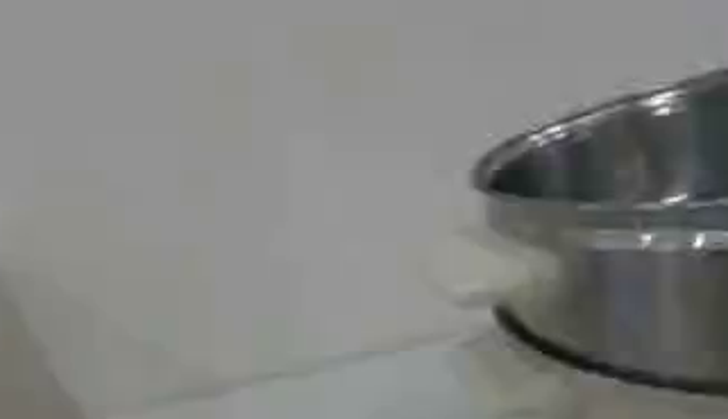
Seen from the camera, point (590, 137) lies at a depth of 490 millimetres.
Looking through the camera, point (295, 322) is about 742 millimetres away.
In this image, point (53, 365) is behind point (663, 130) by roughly 246 millimetres.
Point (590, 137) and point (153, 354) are 477 millimetres apart.
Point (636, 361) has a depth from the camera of 316 millimetres.
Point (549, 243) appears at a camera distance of 332 millimetres.
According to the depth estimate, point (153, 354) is 744 millimetres from the camera.
